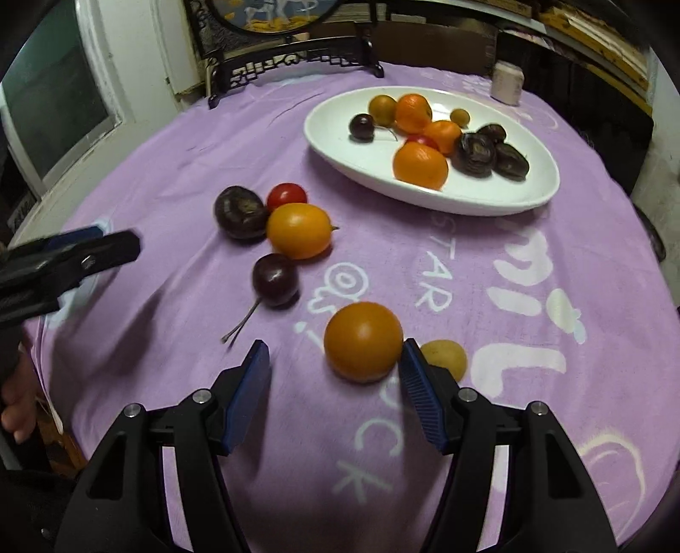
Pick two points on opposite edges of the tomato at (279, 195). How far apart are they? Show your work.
True size ≈ 2.7 cm
Edge pixels: (266, 199), (304, 190)
Apparent size = √((304 - 266)² + (199 - 190)²) = 39 px
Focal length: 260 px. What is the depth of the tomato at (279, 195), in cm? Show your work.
Depth = focal length × true size / apparent size = 260 × 2.7 / 39 = 18.0 cm
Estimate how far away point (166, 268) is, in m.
0.173
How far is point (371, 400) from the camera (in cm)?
11.7
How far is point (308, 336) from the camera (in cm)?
13.9
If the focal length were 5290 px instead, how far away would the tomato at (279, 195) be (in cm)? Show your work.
Depth = focal length × true size / apparent size = 5290 × 2.7 / 39 = 366.2 cm
